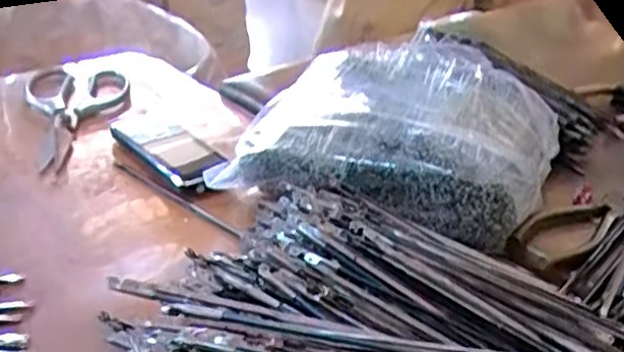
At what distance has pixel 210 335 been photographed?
31.9cm

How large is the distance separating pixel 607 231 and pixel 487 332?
0.192m

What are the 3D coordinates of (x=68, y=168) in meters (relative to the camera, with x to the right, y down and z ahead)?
(-0.193, -0.006, 0.522)

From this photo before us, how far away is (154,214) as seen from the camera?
1.627 feet

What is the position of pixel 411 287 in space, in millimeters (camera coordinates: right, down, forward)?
(54, 60, 356)

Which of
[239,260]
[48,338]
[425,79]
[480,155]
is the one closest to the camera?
[48,338]

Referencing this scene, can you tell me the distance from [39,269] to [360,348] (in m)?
0.228

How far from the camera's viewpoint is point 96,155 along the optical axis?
0.536m

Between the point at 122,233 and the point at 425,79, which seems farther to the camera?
the point at 425,79

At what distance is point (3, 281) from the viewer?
400 mm

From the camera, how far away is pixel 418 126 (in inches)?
18.73

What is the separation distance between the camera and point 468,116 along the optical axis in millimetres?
505

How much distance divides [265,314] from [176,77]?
1.580 ft

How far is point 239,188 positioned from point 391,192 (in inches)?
4.63

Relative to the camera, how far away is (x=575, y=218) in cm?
50.4

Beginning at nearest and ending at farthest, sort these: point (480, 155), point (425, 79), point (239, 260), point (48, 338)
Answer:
point (48, 338), point (239, 260), point (480, 155), point (425, 79)

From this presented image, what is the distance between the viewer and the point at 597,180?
1.844 feet

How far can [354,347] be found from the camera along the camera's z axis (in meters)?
0.316

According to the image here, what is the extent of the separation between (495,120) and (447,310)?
0.212 meters

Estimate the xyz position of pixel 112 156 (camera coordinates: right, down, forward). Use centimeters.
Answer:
(-16.4, -1.6, 54.2)

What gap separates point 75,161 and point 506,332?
13.99 inches

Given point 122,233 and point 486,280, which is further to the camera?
point 122,233

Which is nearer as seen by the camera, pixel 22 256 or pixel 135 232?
pixel 22 256
